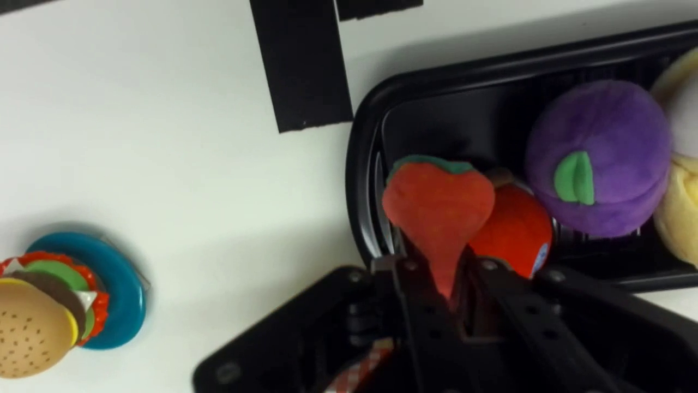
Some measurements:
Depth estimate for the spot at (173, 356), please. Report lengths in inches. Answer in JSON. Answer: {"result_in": 13.2}
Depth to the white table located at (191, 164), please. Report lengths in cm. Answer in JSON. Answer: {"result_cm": 28.0}
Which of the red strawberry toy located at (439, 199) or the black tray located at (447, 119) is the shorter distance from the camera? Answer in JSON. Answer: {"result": "red strawberry toy"}
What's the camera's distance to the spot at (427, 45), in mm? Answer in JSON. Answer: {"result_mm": 243}
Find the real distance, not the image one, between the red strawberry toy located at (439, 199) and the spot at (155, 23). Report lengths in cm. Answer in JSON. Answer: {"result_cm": 21.5}
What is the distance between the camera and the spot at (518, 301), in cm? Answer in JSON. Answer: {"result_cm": 10.2}
